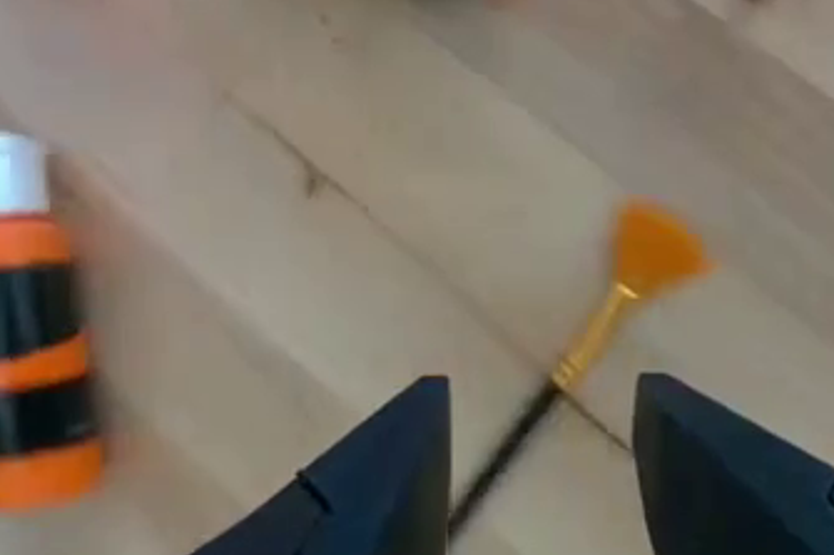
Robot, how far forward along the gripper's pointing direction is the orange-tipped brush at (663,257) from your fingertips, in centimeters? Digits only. 9
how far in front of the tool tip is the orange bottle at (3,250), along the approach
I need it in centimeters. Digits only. 10
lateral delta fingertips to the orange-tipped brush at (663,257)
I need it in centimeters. right: 3
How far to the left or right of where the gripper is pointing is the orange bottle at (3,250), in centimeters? left: 13
